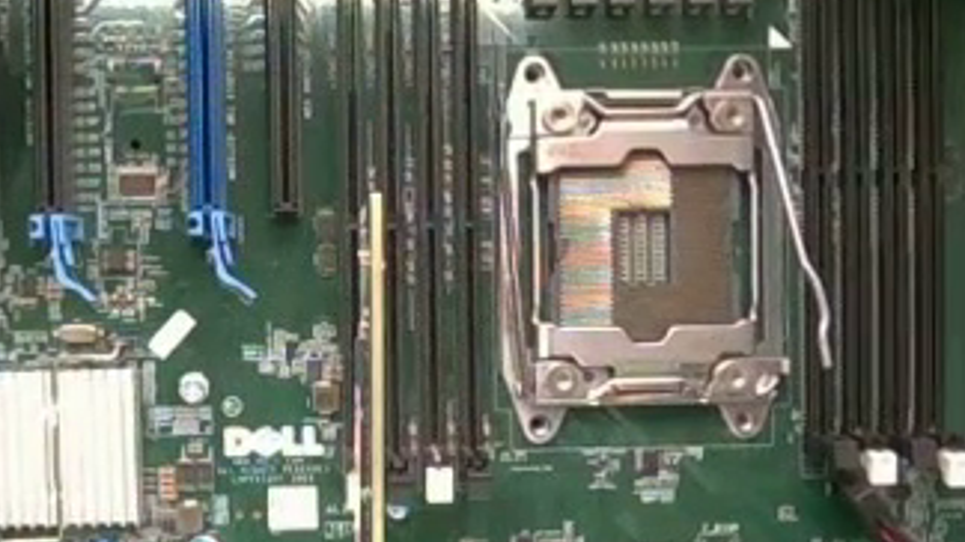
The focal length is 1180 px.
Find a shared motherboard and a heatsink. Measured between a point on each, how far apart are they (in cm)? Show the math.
Shared motherboard: at (478, 230), depth ≈ 31.6 cm
Heatsink: at (55, 433), depth ≈ 31.1 cm
Offset in the image plane ≈ 12.5 cm
Depth offset = 31.6 - 31.1 = 0.5 cm
Distance = √(offset in the image plane² + depth offset²) = √(12.5² + 0.5²) = 12.5 cm
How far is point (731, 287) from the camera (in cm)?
31.6
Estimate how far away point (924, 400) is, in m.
0.32
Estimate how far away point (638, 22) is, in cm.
31.6
